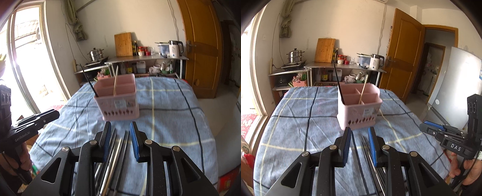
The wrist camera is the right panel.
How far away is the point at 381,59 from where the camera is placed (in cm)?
124.9

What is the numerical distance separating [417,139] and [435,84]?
9.005 feet

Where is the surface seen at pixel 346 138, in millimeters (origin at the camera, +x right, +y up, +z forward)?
(-15, -35, 94)

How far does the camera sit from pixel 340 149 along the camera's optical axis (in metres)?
0.077

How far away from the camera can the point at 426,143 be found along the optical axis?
0.311 meters

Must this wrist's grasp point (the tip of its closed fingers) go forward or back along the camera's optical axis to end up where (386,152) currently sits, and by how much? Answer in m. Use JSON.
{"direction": "back", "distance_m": 0.058}

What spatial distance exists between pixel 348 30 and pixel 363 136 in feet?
5.501

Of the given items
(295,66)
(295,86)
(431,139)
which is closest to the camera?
(431,139)

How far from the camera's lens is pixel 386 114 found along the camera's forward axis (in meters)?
0.451

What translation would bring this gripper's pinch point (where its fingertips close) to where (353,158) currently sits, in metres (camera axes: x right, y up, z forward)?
(-0.019, -0.121, 0.110)

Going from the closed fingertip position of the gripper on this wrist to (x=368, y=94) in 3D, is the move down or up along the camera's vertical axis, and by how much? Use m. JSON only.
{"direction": "up", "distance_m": 0.074}

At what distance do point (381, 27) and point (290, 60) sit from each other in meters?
1.697

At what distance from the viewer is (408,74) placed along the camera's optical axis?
1.593 metres

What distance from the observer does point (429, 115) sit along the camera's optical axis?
33.86 inches

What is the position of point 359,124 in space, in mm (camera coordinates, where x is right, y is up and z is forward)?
(-2, -73, 347)

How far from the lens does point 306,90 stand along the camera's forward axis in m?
0.511

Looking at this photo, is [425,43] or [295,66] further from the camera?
[425,43]

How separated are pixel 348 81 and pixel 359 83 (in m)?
1.265

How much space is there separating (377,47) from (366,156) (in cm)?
180.3

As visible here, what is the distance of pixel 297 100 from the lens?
1.388 ft

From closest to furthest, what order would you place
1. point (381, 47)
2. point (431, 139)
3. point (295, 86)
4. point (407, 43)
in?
point (431, 139) → point (295, 86) → point (407, 43) → point (381, 47)

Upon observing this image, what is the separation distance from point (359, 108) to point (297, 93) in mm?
428

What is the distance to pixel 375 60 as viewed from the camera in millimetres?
1212

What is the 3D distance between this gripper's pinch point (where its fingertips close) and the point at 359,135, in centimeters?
20.0

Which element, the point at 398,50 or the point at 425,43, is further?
the point at 425,43

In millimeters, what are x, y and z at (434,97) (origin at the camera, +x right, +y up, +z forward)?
(2233, 254, 2125)

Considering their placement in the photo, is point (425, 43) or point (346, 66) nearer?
point (346, 66)
